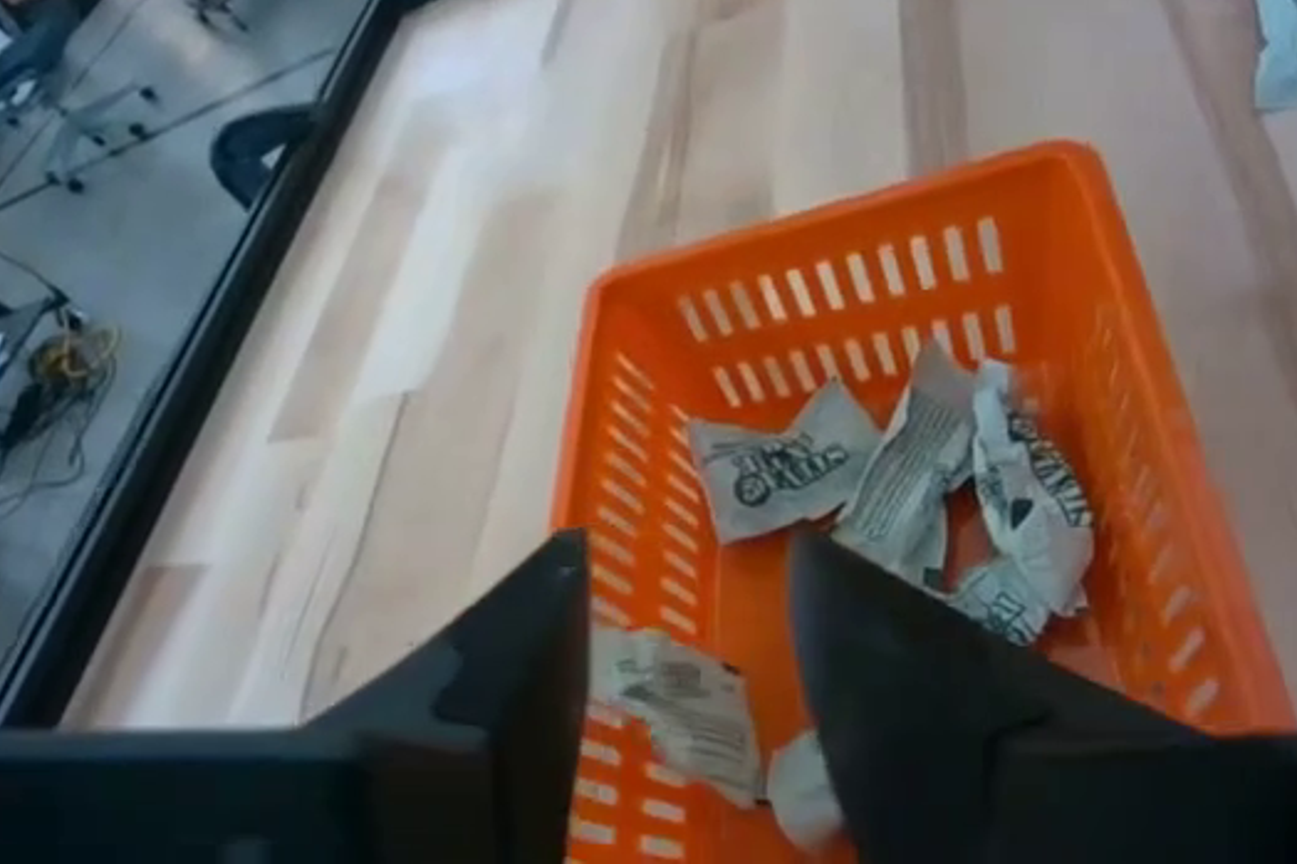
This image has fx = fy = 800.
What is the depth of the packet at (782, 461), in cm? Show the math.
True size ≈ 4.4 cm
Endpoints: (703, 484), (879, 434)
Size in the image = √((879 - 703)² + (484 - 434)²) = 183 px
Depth = focal length × true size / size in the image = 800 × 4.4 / 183 = 19.2 cm
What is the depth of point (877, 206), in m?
0.17
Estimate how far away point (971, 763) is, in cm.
6.1
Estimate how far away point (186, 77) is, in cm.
374.8
